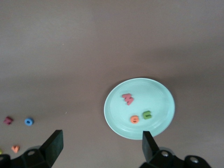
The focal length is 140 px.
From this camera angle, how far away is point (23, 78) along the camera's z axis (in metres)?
0.394

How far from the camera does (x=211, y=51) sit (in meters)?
0.343

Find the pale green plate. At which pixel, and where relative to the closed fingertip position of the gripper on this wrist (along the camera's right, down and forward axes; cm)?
[157, 95], offset (13.8, -3.0, 22.0)

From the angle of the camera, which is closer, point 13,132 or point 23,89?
point 23,89

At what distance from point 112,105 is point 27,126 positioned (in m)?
0.299

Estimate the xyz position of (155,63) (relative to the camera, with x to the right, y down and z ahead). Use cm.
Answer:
(11.3, -5.7, 36.0)

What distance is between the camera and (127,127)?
42.5 centimetres

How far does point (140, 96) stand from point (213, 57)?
8.43 inches

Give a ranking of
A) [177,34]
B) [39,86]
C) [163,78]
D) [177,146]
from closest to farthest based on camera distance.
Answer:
[177,34]
[163,78]
[39,86]
[177,146]

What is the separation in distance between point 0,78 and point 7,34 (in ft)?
0.443

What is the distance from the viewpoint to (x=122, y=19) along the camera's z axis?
1.077 ft

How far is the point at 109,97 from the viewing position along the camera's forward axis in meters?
0.376

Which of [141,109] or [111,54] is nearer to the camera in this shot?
[111,54]

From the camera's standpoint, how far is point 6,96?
417 millimetres

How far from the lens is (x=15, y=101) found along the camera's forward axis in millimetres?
420

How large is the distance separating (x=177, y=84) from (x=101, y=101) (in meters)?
0.220

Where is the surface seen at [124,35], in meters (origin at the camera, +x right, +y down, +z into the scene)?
(0.029, -0.124, 0.340)

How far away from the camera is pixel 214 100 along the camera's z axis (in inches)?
15.20
